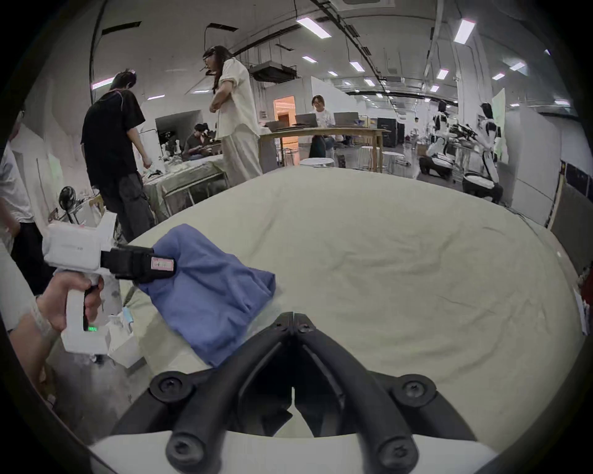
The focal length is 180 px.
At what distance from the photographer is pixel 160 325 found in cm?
22.4

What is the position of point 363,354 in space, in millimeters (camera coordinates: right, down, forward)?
(86, 151, 183)

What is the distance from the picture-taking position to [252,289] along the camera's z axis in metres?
0.248

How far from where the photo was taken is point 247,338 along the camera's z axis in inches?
8.53

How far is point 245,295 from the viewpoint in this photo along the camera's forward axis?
0.239 m

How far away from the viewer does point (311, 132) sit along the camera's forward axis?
1678 mm

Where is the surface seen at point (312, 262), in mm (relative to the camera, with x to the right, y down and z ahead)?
(30, 49, 342)

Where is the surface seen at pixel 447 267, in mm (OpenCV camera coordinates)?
(315, 64, 276)

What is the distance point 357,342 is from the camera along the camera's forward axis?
199 millimetres

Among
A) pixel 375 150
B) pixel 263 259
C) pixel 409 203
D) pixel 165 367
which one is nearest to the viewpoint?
pixel 165 367

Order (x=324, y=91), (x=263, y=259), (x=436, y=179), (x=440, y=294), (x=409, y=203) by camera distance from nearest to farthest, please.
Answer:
1. (x=440, y=294)
2. (x=263, y=259)
3. (x=409, y=203)
4. (x=436, y=179)
5. (x=324, y=91)

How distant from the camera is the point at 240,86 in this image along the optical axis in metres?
0.865

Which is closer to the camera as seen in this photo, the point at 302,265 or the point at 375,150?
the point at 302,265

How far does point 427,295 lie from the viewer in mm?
237

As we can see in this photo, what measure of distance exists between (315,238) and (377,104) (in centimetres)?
795.4

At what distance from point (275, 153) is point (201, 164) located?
1.547 metres

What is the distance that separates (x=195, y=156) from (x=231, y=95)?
2.648 m

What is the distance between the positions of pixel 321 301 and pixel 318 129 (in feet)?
6.016

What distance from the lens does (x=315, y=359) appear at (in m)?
0.065

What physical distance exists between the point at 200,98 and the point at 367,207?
737.9 cm

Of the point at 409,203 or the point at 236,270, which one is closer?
the point at 236,270

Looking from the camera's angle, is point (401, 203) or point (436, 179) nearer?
point (401, 203)

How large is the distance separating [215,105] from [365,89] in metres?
7.451
